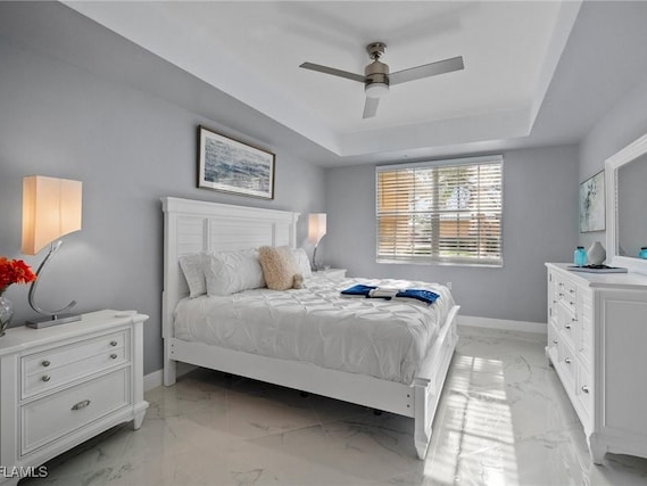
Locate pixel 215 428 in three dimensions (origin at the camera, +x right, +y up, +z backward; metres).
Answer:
(-0.70, -1.20, -2.22)

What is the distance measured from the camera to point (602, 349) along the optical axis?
1.79 meters

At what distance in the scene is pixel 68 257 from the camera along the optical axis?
2.29 m

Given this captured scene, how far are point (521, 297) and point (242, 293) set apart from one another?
355 cm

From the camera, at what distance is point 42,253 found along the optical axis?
217 cm

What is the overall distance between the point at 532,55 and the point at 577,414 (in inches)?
106

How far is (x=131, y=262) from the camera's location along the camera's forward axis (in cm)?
269

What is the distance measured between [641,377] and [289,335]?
198cm

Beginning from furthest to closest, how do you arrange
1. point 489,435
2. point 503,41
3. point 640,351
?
point 503,41, point 489,435, point 640,351

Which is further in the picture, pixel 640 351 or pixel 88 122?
pixel 88 122

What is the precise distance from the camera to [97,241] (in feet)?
8.09

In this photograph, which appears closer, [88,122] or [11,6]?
[11,6]

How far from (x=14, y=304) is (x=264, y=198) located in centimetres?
253

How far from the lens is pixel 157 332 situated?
9.46 feet

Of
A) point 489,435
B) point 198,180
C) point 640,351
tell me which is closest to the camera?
point 640,351

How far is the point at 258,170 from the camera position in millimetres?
4003

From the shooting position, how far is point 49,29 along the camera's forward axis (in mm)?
1961

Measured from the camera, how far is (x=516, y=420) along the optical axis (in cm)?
225

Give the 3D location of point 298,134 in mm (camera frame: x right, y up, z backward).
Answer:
(-280, 1231, -3871)

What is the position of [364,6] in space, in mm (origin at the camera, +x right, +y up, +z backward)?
(264, 1513, -2161)

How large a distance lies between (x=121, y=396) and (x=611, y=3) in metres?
3.44

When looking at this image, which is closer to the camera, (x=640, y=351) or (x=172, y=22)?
(x=640, y=351)

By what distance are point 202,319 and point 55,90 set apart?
1823mm
